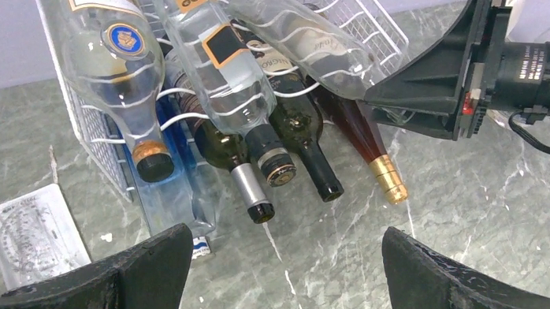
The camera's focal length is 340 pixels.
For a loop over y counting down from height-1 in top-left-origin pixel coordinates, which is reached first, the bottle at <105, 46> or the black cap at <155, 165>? The black cap
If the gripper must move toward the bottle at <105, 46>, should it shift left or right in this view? Left
